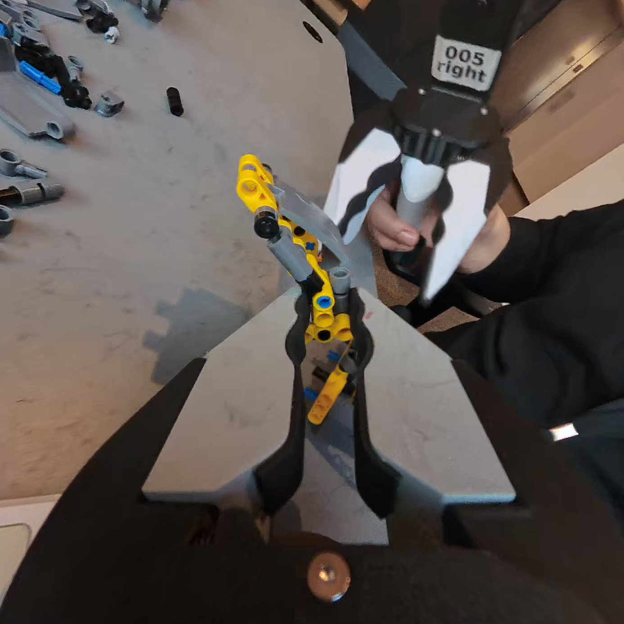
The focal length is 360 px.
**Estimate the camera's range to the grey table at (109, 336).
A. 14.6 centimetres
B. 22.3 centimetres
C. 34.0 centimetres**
A. 14.6 centimetres

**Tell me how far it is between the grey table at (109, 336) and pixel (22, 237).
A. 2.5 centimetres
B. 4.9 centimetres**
B. 4.9 centimetres

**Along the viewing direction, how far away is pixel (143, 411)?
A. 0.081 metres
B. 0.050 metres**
A. 0.081 metres

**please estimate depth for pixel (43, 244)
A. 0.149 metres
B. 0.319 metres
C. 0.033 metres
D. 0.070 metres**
A. 0.149 metres

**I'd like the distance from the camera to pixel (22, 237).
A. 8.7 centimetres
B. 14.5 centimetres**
B. 14.5 centimetres

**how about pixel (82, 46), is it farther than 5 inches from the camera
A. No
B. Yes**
B. Yes

